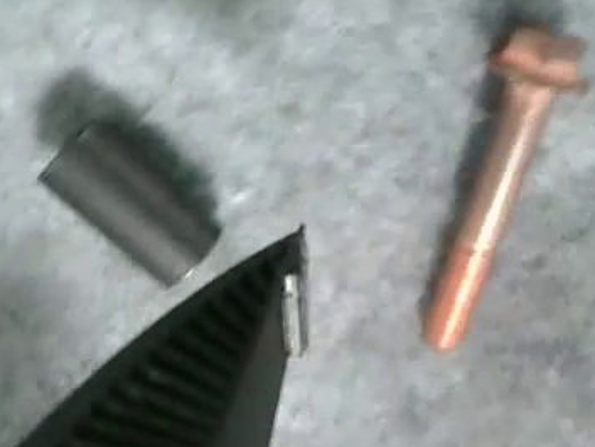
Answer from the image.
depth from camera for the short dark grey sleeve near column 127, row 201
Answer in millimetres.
144 mm

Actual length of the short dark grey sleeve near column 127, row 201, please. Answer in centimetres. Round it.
3 cm

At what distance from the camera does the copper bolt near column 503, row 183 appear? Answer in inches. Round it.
6 in

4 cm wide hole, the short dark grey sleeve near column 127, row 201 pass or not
yes

